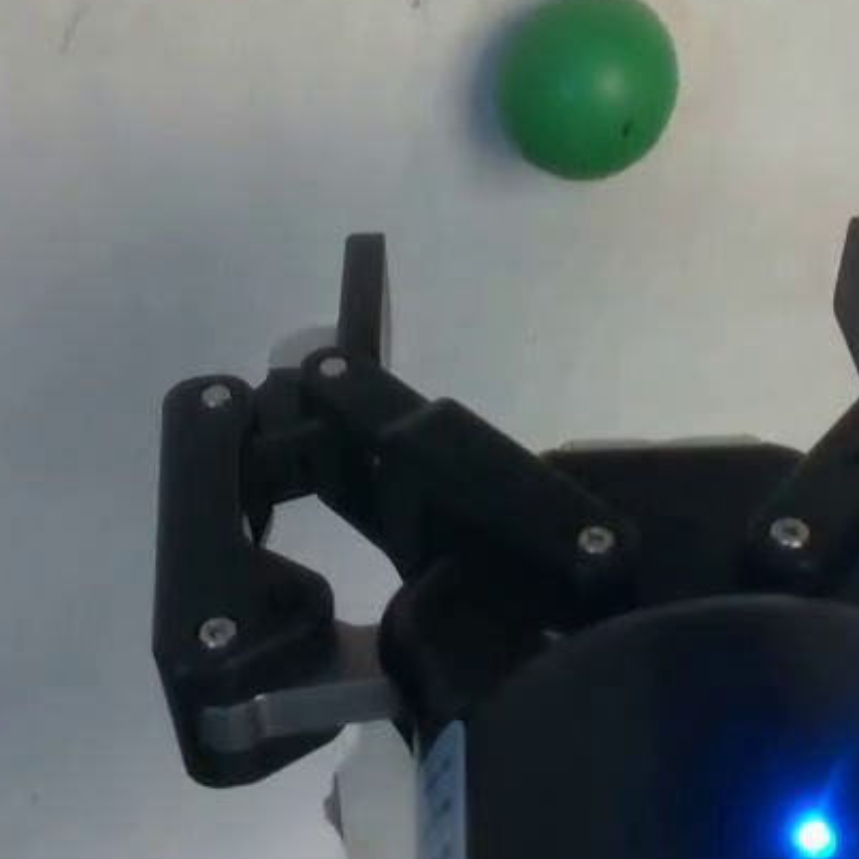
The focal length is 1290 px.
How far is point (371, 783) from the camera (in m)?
0.488
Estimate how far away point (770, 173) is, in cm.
35.4
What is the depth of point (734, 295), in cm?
37.7
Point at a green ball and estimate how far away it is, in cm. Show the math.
Position in the image: (589, 62)
Edges: (499, 82), (676, 82)
Span in pixels = 676 - 499 = 177 px
Actual span ≈ 4.1 cm
Depth = focal length * actual span / span in pixels = 1290 * 4.1 / 177 = 29.9 cm
